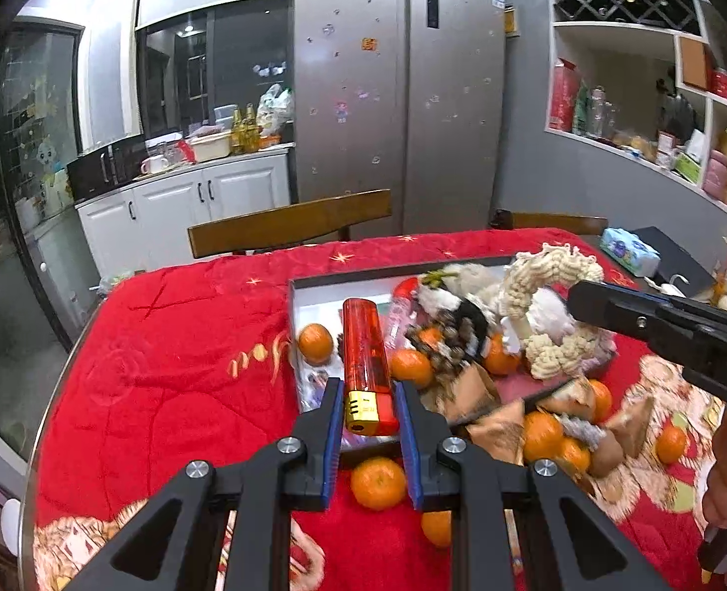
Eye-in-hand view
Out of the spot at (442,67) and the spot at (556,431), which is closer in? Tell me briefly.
Closer: the spot at (556,431)

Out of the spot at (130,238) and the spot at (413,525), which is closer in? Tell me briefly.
Closer: the spot at (413,525)

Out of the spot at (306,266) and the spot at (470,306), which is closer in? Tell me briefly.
Closer: the spot at (470,306)

